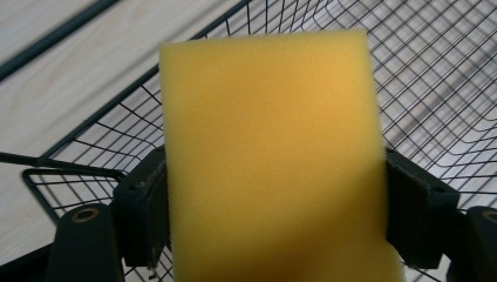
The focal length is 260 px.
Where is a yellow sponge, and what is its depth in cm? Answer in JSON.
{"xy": [274, 159], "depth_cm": 7.9}
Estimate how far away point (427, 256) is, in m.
0.069
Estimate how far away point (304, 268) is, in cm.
7.8
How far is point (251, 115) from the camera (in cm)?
8.0
